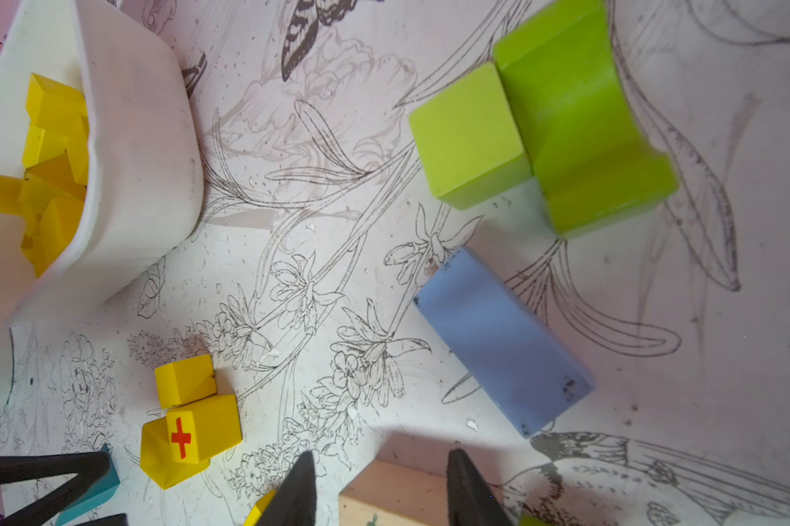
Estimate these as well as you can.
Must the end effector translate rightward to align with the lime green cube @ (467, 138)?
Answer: Yes
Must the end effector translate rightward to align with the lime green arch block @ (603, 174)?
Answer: Yes
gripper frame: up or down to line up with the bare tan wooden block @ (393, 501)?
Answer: It's down.
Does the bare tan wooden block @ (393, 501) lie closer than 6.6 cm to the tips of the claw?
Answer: Yes
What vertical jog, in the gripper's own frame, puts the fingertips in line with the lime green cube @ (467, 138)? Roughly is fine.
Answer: Move the gripper 8 cm up.
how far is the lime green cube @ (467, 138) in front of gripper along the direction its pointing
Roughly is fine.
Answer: Roughly 5 cm ahead of the tips.
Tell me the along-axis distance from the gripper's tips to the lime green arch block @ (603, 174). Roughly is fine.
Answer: It's 3 cm.
